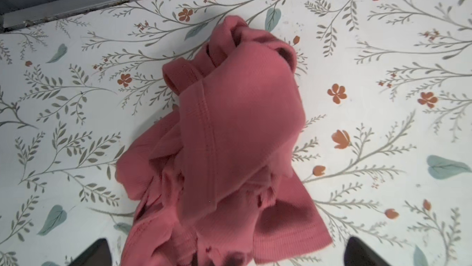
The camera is 217 millimetres above the table.
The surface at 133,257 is 34 millimetres above the table.
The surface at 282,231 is 22 millimetres above the table.
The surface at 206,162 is 88 millimetres above the table.
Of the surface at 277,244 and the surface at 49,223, the surface at 49,223 is lower.
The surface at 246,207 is 59 millimetres above the table.
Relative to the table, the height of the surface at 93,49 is 0 millimetres.
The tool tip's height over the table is 114 millimetres.
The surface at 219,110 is 88 millimetres above the table.
